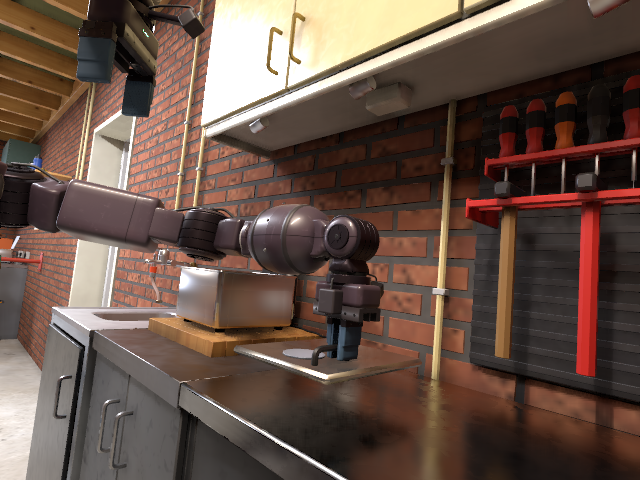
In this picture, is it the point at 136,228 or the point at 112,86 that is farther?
the point at 112,86

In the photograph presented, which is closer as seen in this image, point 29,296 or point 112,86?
point 112,86

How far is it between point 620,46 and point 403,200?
467mm

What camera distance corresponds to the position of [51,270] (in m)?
3.72

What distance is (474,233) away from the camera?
79.1 cm

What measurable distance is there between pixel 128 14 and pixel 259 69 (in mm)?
501

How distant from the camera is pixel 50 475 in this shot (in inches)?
40.71

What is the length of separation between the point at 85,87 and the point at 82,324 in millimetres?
3363

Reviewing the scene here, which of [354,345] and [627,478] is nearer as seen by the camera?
[627,478]

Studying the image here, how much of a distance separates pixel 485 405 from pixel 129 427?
0.68 meters

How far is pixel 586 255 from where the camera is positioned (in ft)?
1.76

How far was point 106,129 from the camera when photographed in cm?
300.7

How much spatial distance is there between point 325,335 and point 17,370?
3725mm

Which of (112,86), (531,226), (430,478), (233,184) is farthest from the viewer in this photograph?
(112,86)

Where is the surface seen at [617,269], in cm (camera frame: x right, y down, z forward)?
(46.2, 4.6, 60.0)

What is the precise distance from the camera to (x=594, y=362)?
51.9 centimetres

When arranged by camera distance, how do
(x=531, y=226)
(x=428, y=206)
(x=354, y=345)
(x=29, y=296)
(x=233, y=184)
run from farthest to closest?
(x=29, y=296) → (x=233, y=184) → (x=428, y=206) → (x=531, y=226) → (x=354, y=345)

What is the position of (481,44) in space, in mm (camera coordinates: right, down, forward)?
(270, -327, 648)

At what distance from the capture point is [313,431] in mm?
479

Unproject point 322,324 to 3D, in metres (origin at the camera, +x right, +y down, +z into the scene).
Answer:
(0.007, 0.233, 1.065)

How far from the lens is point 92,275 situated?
122.44 inches

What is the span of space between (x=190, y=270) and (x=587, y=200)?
0.87 m

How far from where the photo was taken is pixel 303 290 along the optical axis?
1.14 m
